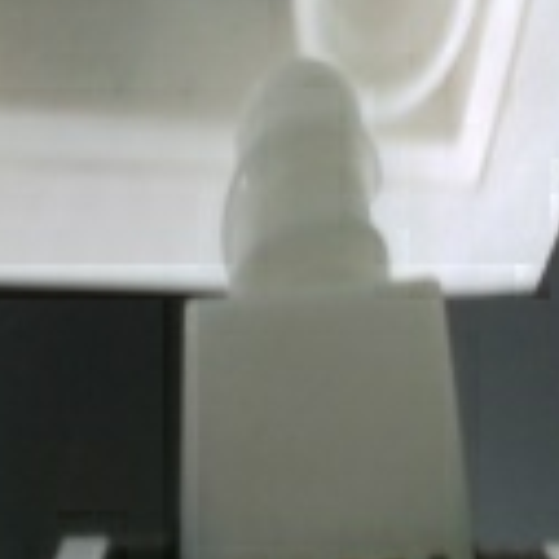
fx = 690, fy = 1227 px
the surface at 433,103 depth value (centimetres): 14.3
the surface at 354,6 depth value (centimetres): 14.2
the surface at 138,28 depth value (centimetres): 14.5
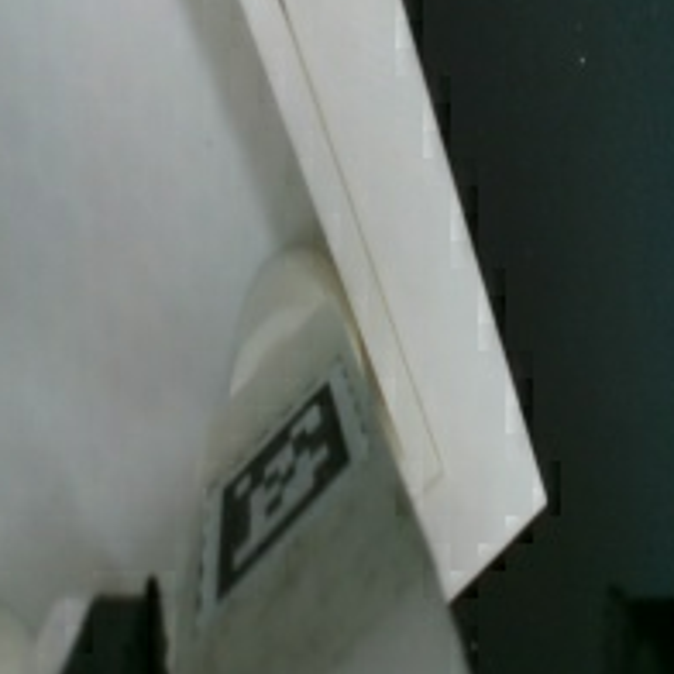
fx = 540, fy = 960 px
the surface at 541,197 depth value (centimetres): 14.9
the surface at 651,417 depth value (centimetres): 16.6
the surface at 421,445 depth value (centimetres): 13.0
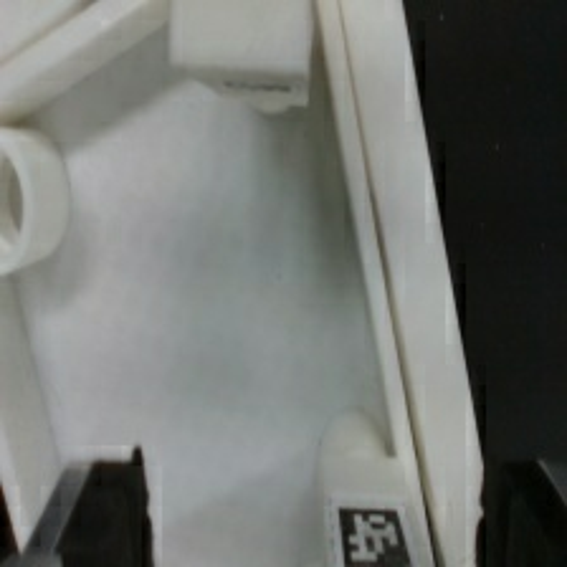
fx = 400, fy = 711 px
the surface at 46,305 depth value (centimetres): 18.4
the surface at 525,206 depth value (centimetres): 17.1
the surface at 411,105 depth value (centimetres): 14.3
